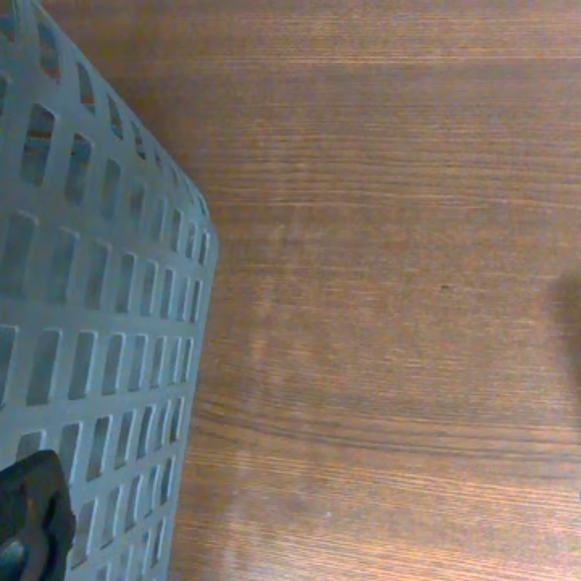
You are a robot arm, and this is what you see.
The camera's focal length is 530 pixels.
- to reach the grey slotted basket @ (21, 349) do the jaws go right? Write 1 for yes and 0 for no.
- 0
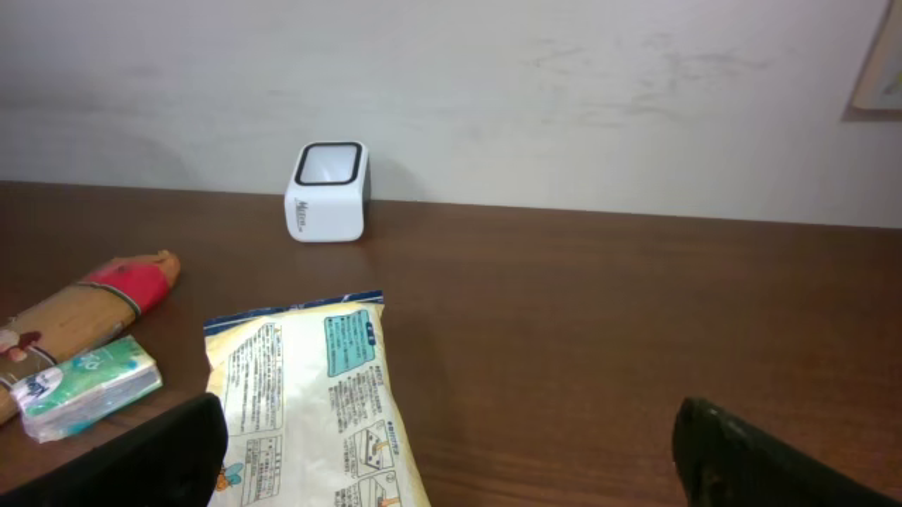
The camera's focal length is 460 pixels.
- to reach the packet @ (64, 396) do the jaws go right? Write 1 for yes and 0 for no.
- 0
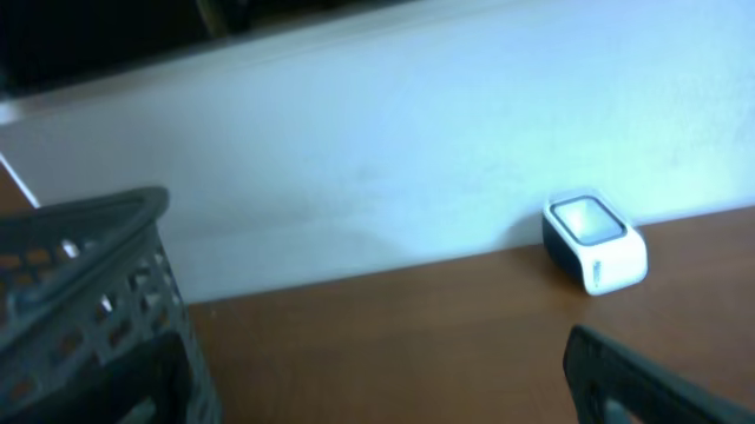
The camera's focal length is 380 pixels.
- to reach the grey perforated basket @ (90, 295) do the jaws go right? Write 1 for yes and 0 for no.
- 0
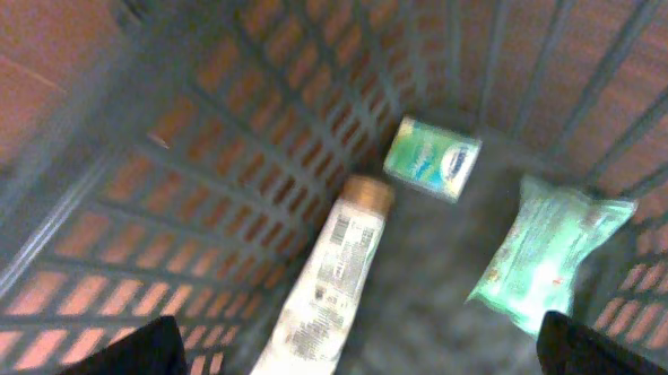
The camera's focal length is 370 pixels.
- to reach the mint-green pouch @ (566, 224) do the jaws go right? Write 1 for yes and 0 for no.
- 1
